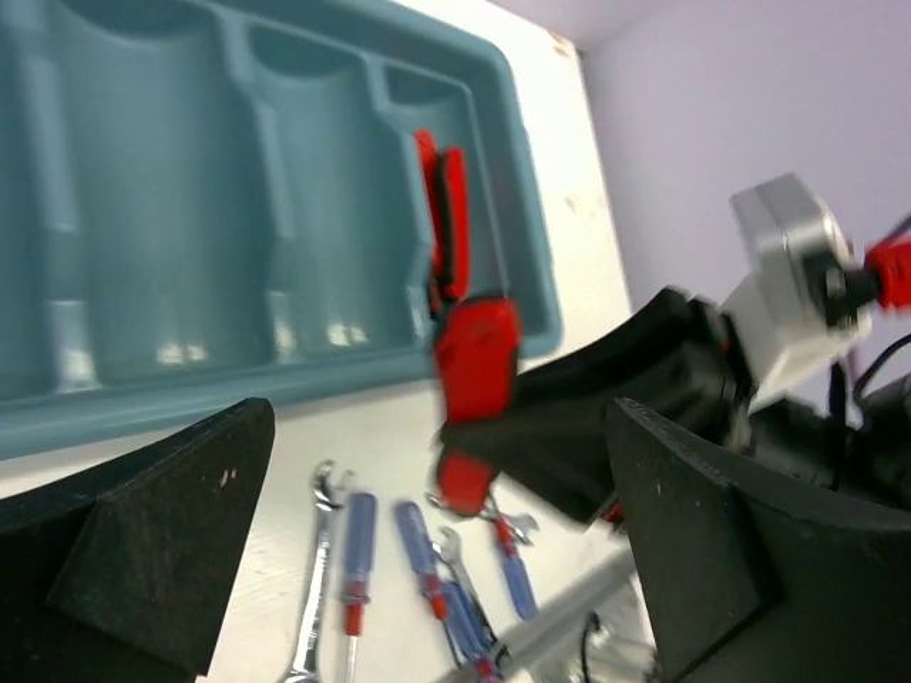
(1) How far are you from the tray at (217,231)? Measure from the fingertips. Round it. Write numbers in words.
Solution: thirty-one centimetres
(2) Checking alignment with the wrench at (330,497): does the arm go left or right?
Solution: left
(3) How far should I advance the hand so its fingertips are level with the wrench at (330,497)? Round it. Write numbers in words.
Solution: ten centimetres
